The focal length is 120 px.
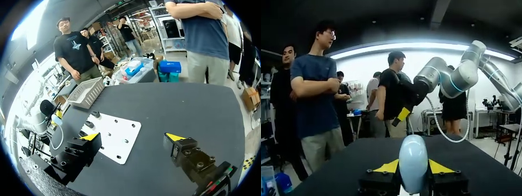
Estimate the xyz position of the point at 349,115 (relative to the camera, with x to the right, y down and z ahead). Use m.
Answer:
(-1.050, 0.399, 2.822)

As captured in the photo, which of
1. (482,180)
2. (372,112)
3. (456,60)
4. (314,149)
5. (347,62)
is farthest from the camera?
(347,62)

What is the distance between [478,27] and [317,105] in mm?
4020

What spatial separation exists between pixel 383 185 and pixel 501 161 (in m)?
2.159

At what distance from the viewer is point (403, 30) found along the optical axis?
2.975 metres

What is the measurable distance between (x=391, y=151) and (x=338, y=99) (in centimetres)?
200.1

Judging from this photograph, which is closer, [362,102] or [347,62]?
[362,102]

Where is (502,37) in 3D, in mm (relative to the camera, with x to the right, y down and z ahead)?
(3391, -2241, 2289)

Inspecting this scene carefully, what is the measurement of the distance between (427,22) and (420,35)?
17.25 inches

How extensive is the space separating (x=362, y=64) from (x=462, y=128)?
334.3cm

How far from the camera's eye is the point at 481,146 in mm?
1825

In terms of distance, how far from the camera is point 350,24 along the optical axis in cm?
283.4

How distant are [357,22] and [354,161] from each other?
11.343 feet

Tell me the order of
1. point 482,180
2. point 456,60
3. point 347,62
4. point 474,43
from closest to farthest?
point 482,180, point 474,43, point 456,60, point 347,62

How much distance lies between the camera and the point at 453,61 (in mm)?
3024

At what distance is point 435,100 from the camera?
9.621 ft

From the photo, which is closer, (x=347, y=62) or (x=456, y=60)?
(x=456, y=60)

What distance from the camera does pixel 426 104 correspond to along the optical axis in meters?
3.038

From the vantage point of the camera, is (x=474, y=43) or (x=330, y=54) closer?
(x=474, y=43)

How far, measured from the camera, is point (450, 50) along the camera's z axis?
10.064ft

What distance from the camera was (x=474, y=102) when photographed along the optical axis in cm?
239.3

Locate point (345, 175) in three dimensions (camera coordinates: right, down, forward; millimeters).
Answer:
(-172, 252, 333)

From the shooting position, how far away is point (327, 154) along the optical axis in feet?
2.620
